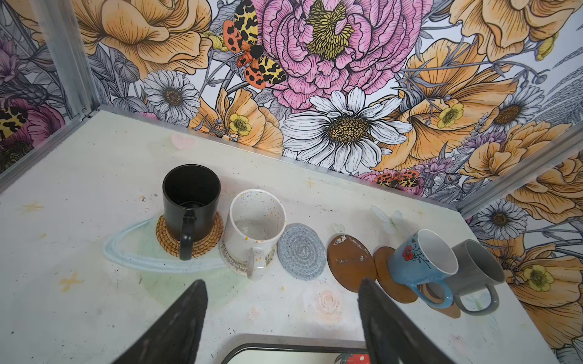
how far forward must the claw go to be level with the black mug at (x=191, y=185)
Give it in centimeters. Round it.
25 cm.
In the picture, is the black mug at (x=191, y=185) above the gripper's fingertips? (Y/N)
Y.
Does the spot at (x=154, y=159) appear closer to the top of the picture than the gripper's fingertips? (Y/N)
Y.
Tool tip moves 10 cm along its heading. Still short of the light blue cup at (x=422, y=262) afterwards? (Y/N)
Y.
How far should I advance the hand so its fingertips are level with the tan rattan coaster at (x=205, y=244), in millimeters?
206 mm.
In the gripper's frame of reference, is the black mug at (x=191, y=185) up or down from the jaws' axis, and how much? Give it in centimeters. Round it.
Down by 8 cm.
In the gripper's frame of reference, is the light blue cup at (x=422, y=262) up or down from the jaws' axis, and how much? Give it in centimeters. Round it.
Down by 20 cm.
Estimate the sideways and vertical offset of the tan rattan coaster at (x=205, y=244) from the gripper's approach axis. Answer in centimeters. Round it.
Left by 13 cm, down by 17 cm.
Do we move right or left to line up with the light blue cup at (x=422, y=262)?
Right.
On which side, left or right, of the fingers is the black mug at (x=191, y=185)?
Left.
